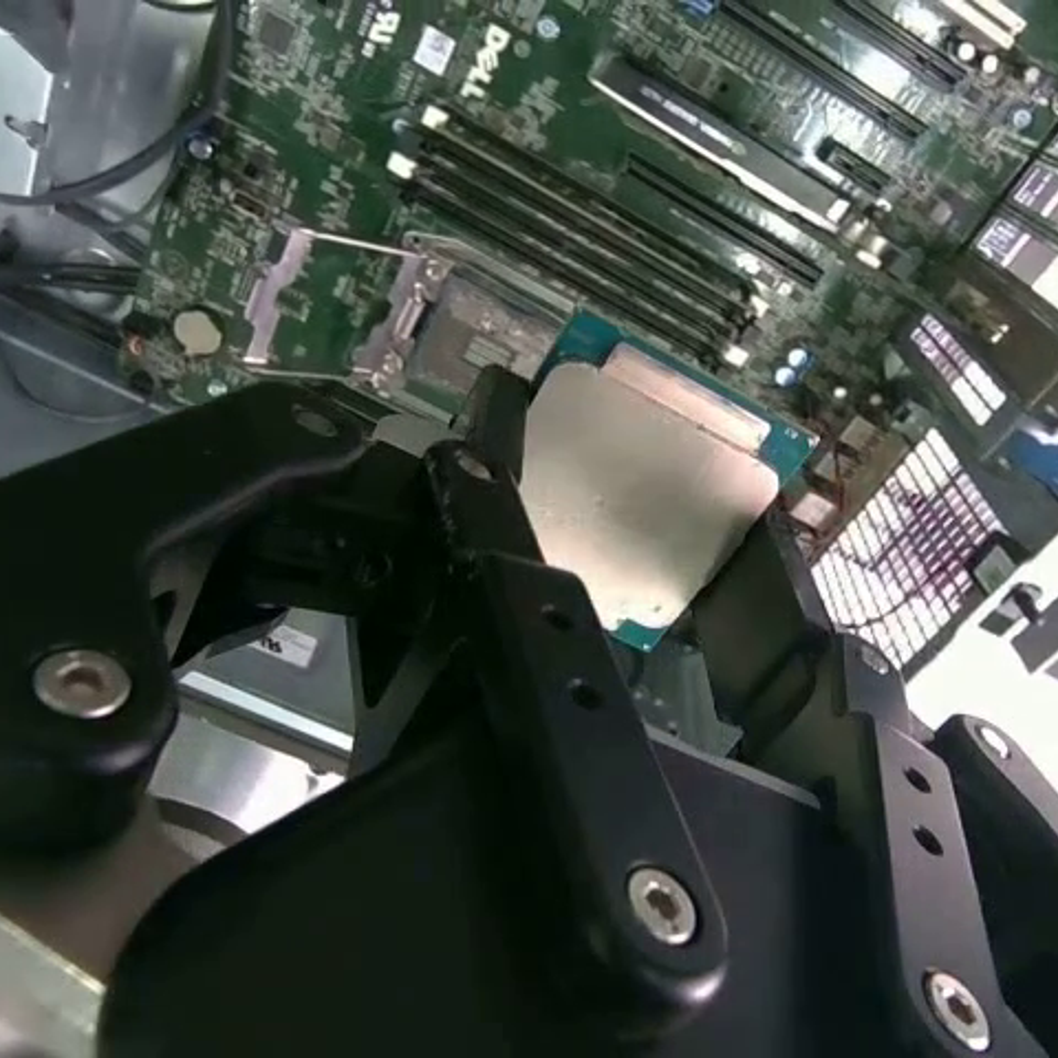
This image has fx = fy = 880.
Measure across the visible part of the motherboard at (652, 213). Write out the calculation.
Actual span ≈ 32.7 cm
Endpoints: (162, 213), (988, 213)
Apparent span = 988 - 162 = 826 px
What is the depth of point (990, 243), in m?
0.326
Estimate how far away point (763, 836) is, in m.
0.083
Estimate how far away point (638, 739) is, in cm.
7.6
